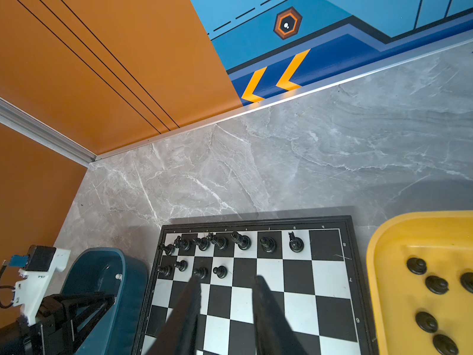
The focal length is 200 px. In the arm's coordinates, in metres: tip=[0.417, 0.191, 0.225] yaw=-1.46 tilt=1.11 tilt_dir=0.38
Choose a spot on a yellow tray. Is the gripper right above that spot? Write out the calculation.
Yellow tray: at (461, 242)
Spot straight below the gripper: (298, 298)
Offset right in the picture ≈ 0.166 m
Offset up in the picture ≈ 0.042 m
Picture right, in the arm's axes = (cos(yaw), sin(yaw)) = (cos(-1.46), sin(-1.46)) = (0.111, -0.994)
Picture up, in the arm's axes = (-sin(yaw), cos(yaw)) = (0.994, 0.111)
Move = offset right * picture right + offset up * picture up = 0.166 * (0.111, -0.994) + 0.042 * (0.994, 0.111) = (0.060, -0.160) m
Goal = tip + move = (0.417, 0.191) + (0.060, -0.160) = (0.477, 0.031) m
Length of the move = sqrt(0.060^2 + (-0.160)^2) = 0.171 m
Lined up (within 0.02 m)? 0.171 >= 0.02, so no
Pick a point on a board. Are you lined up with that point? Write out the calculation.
Board: at (313, 279)
Spot straight below the gripper: (298, 298)
Offset right in the picture ≈ 0.021 m
Offset up in the picture ≈ 0.019 m
Picture right, in the arm's axes = (cos(yaw), sin(yaw)) = (cos(-1.46), sin(-1.46)) = (0.111, -0.994)
Picture up, in the arm's axes = (-sin(yaw), cos(yaw)) = (0.994, 0.111)
Move = offset right * picture right + offset up * picture up = 0.021 * (0.111, -0.994) + 0.019 * (0.994, 0.111) = (0.021, -0.019) m
Goal = tip + move = (0.417, 0.191) + (0.021, -0.019) = (0.438, 0.172) m
Length of the move = sqrt(0.021^2 + (-0.019)^2) = 0.028 m
Lined up (within 0.02 m)? 0.028 >= 0.02, so no
